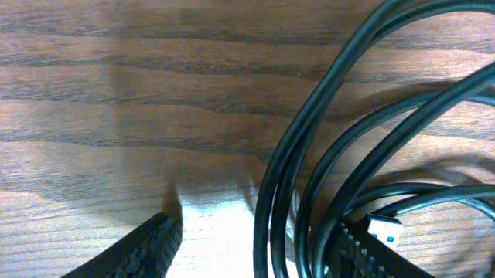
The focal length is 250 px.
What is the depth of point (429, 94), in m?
0.09
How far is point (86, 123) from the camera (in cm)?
8.3
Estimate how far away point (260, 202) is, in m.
0.09
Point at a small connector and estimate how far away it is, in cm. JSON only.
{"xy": [384, 227], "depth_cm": 9.1}
